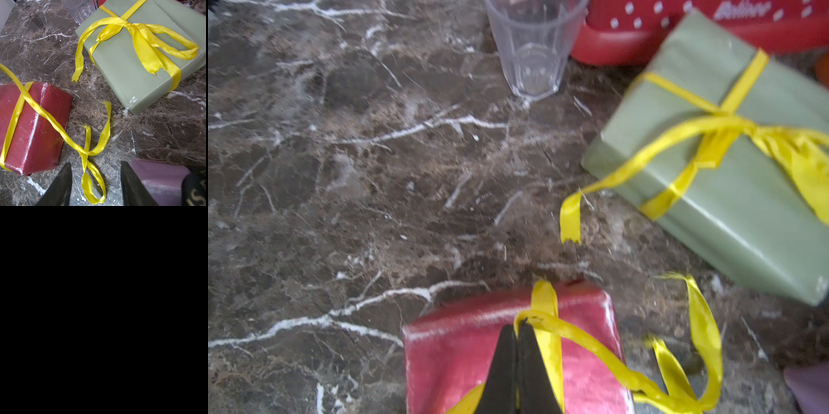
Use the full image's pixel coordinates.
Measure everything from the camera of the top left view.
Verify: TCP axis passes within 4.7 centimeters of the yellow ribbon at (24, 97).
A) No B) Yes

A

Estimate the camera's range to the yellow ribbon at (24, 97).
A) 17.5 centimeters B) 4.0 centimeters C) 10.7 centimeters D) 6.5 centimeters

A

